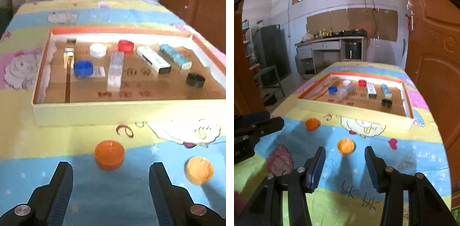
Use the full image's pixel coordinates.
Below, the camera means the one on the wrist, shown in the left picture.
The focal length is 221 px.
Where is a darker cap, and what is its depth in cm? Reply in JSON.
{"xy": [110, 154], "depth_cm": 21.9}
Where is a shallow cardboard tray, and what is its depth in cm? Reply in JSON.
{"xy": [138, 112], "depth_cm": 25.7}
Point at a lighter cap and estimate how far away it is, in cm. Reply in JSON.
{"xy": [198, 170], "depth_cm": 21.4}
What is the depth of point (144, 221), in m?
0.18
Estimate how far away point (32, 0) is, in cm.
141.8
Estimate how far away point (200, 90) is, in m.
0.32
